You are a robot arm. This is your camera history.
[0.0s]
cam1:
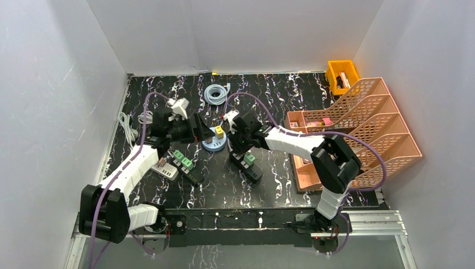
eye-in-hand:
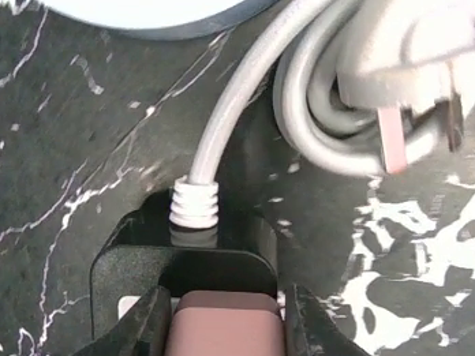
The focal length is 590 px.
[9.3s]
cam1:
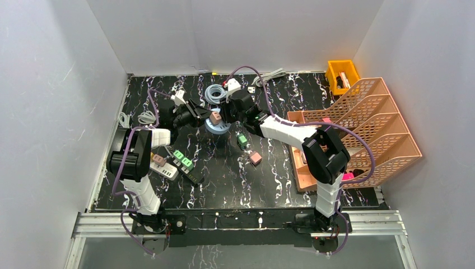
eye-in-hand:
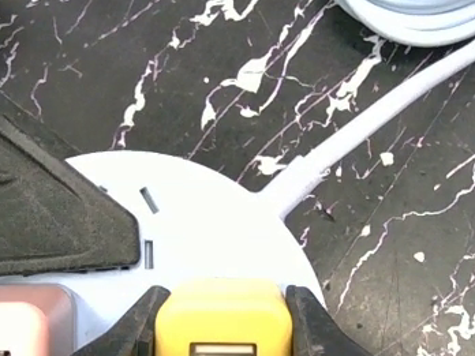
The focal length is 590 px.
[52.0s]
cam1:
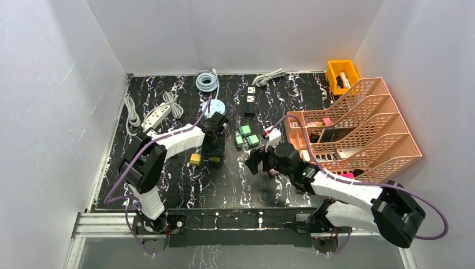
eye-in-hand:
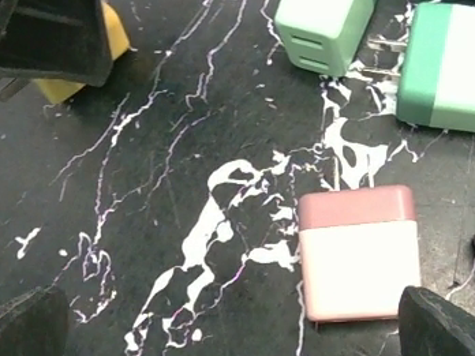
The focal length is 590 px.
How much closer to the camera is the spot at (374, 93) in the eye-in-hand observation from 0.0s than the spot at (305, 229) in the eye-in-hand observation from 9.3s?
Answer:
14.0 centimeters
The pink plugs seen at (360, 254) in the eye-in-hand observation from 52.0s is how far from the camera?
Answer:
20.1 centimeters
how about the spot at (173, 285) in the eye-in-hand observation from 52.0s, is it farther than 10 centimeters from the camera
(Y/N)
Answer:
Y
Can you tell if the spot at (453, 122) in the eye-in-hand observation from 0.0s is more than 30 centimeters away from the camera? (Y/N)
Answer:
N
